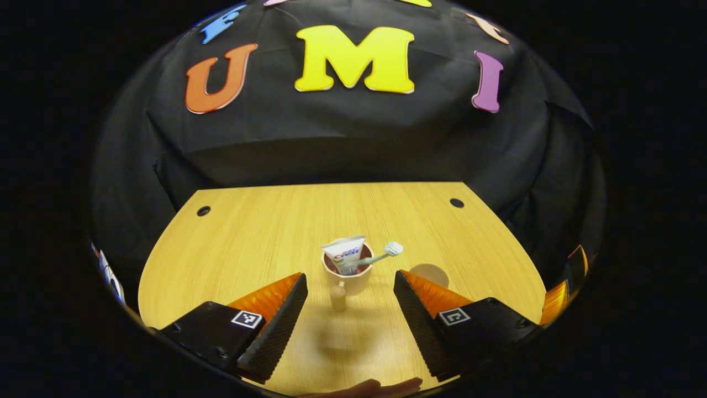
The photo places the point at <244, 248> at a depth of 34.5 cm.
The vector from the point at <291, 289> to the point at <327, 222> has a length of 32.5 cm.
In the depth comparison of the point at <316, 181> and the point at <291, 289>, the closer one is the point at <291, 289>.
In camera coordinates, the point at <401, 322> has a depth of 22.9 cm.
